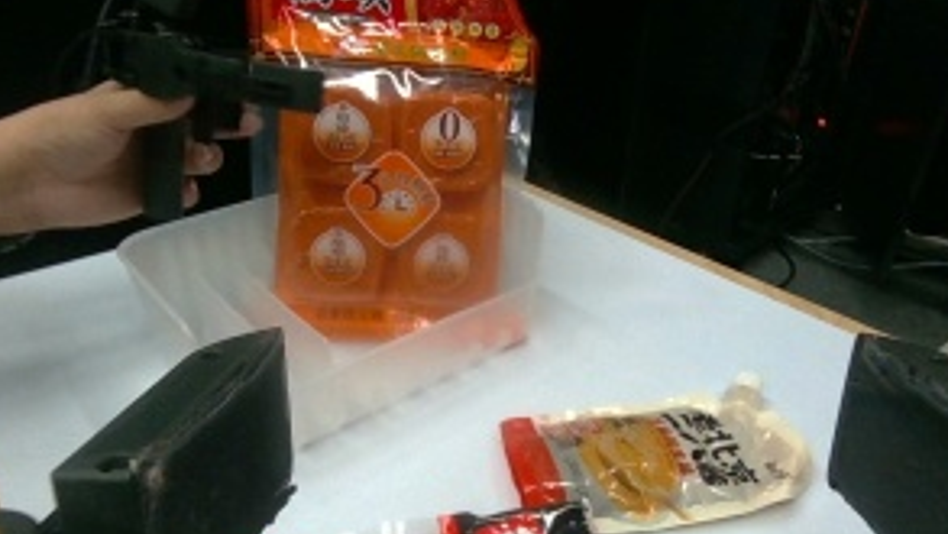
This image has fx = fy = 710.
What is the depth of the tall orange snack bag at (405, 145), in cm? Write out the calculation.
Real span ≈ 16.0 cm
Endpoints: (279, 145), (525, 145)
Apparent span = 525 - 279 = 246 px
Depth = focal length · real span / apparent span = 710 · 16.0 / 246 = 46.2 cm
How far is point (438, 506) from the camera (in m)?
0.362
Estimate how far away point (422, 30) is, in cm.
44.7
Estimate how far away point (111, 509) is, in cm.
6.2
